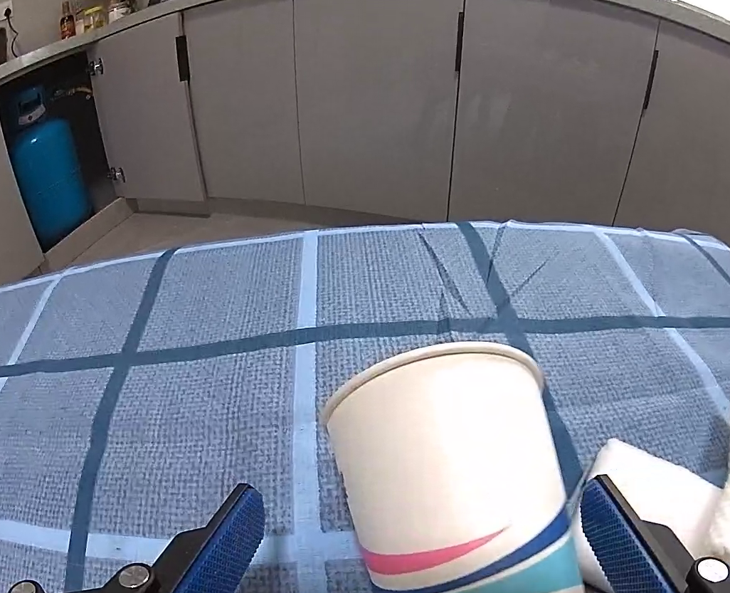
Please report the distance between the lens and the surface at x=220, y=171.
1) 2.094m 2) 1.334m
2)

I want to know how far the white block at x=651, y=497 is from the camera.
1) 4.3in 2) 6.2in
1)

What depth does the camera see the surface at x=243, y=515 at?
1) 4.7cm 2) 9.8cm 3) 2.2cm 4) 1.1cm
2)

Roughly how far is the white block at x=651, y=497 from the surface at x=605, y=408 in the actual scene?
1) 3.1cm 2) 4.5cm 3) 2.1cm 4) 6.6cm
4)

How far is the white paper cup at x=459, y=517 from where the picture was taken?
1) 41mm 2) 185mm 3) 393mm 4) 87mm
4)

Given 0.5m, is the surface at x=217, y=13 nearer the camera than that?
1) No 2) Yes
1)

